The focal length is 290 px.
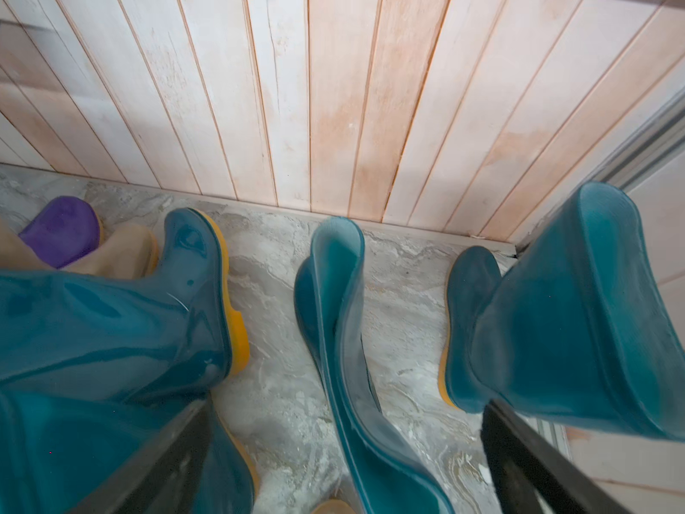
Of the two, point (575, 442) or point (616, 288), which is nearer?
point (616, 288)

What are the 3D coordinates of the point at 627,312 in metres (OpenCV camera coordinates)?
(0.187, 0.033, 0.184)

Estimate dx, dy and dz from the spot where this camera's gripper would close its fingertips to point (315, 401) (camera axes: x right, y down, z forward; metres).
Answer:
(-0.038, 0.129, 0.288)

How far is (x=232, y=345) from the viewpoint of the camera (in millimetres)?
360

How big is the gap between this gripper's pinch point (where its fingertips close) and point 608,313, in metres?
0.185

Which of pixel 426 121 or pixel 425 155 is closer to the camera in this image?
pixel 426 121

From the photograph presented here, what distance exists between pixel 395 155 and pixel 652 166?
306 mm

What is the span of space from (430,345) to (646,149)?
34.1 cm

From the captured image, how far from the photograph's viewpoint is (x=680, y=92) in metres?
0.293

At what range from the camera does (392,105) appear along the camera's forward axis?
0.363 metres

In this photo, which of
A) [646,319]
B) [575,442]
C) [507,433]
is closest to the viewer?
[507,433]

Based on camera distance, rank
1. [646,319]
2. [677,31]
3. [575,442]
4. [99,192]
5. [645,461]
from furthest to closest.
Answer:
[99,192], [575,442], [645,461], [677,31], [646,319]

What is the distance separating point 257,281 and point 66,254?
0.860ft

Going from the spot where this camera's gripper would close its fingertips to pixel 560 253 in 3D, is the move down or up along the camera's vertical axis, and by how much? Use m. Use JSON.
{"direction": "up", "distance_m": 0.052}

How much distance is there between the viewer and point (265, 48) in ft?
1.113

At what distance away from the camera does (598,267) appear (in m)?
0.199

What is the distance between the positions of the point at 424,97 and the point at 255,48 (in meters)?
0.209

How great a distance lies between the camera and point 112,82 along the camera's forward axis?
1.313ft

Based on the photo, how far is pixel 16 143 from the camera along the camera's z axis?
1.707 feet

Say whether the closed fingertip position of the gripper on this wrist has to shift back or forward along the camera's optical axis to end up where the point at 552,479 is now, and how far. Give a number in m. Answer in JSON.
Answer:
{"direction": "back", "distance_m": 0.035}

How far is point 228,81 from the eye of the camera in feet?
1.243

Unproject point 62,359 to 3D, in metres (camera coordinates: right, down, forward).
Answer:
(-0.237, 0.081, 0.249)

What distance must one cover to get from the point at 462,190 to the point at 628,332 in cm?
30.5

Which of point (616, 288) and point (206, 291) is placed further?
point (206, 291)

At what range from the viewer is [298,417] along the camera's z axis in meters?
0.375

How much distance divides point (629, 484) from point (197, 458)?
1.654 ft

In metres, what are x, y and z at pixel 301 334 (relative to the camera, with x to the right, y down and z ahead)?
(-0.060, 0.105, 0.422)
